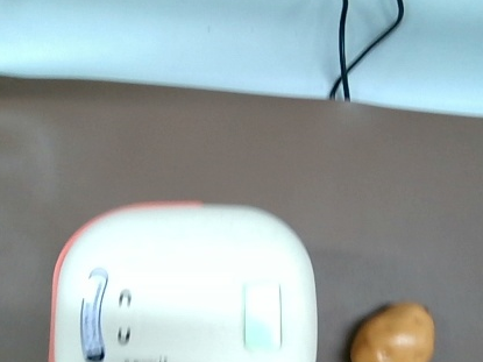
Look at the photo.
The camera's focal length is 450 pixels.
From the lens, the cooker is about 30.9 centimetres away.
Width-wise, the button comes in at 2.6 centimetres.
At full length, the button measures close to 4.7 centimetres.
